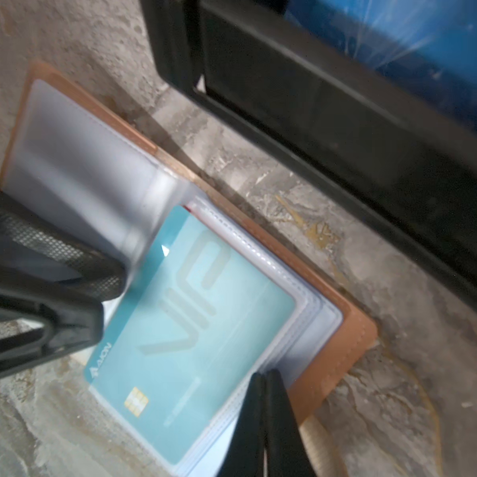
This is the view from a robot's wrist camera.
[request] In a top-bottom mirrored copy of this photo, which side shows the tan cover at pixel (x=353, y=336), right or left?
[reply] Right
[request] Suppose a fan blew on the tan cover at pixel (x=353, y=336) from the side that faces the centre of the picture. Which way would it get pushed, left or right?
[reply] Right
